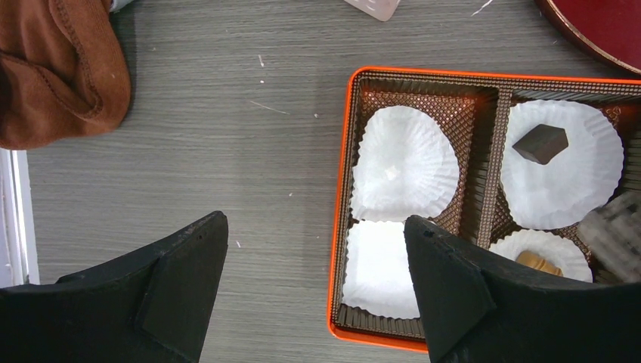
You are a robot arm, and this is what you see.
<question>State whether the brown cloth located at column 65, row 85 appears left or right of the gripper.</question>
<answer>left</answer>
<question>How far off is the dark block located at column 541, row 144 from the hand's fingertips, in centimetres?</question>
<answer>about 19.0 centimetres</answer>
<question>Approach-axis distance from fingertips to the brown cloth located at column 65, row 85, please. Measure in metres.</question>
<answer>about 0.161 metres</answer>
